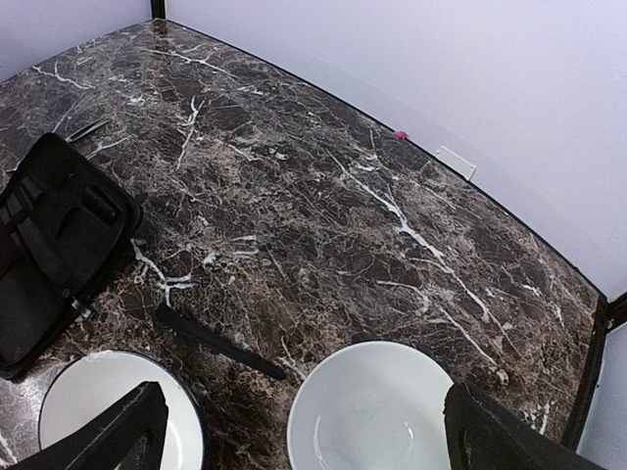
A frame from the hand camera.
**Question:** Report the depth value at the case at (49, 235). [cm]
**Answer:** approx. 26.5 centimetres

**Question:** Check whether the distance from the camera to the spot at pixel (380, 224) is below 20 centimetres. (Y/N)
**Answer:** N

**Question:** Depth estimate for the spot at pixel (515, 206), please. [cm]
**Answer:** approx. 42.1 centimetres

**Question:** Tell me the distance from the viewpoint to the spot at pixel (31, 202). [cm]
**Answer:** approx. 28.1 centimetres

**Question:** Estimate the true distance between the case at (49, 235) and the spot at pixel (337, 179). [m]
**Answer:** approx. 0.323 metres

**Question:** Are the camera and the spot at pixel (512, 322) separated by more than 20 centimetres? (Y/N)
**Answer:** Y

